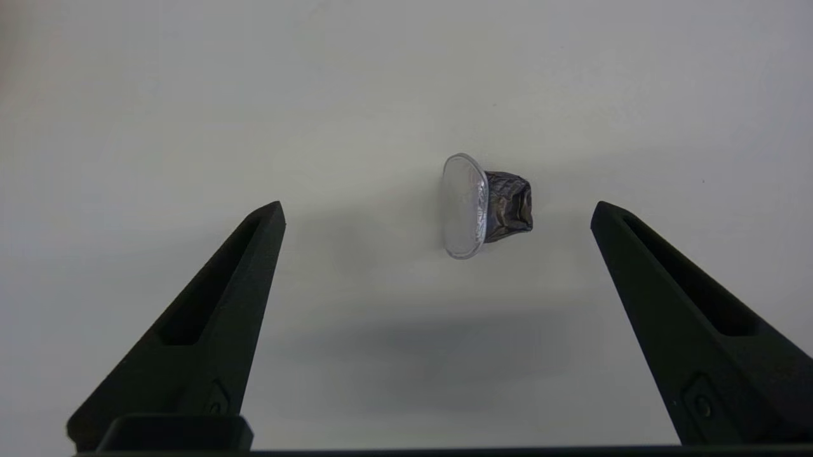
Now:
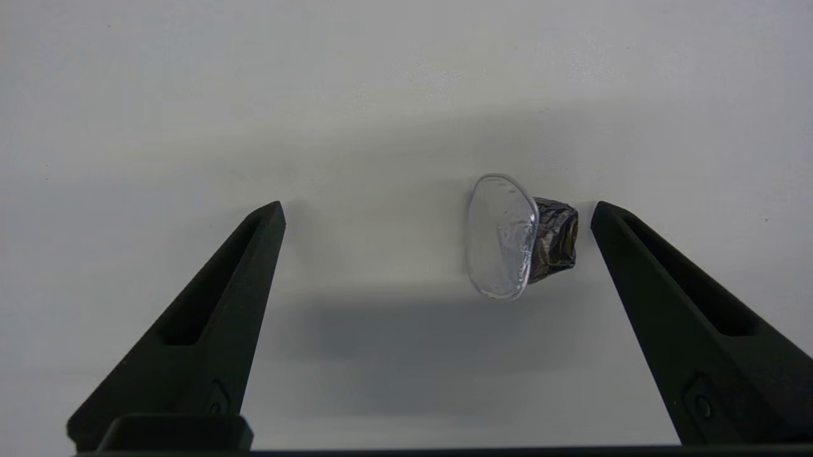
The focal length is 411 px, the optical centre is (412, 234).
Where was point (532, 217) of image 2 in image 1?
[482, 183]
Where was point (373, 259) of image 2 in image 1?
[365, 242]
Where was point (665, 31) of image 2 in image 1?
[585, 32]
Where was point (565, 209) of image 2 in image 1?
[517, 180]
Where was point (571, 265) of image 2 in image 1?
[529, 229]
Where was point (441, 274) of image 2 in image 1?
[423, 251]
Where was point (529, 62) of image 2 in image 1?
[477, 69]
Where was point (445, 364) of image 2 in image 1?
[434, 332]
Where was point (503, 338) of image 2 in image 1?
[482, 305]
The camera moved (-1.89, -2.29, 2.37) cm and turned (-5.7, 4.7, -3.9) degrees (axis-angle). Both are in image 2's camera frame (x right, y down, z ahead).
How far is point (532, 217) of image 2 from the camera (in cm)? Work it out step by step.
In image 1: (482, 183)
Lens distortion: small
Corrected for the turn = (482, 183) rotated by (5.7, -4.7, 3.9) degrees = (453, 145)
Shift in x = 453 - 532 = -79 px
Pixels from centre = 453 - 412 = 41 px
Depth = (focal length * move right - pixels from centre * move ahead) / shift = (411 * (-1.89) - 41 * 2.37) / (-79) = (-776.79 - 97.17) / (-79) = -873.96 / (-79) = 11.1 cm
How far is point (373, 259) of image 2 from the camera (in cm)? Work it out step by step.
In image 1: (365, 242)
Lens distortion: small
Corrected for the turn = (365, 242) rotated by (5.7, -4.7, 3.9) degrees = (331, 196)
Shift in y = 196 - 259 = -63 px
Pixels from centre = 196 - 234 = -38 px
Depth = (focal length * move down - pixels from centre * move ahead) / shift = (411 * (-2.29) - (-38) * 2.37) / (-63) = (-941.19 - (-90.06)) / (-63) = -851.13 / (-63) = 13.5 cm
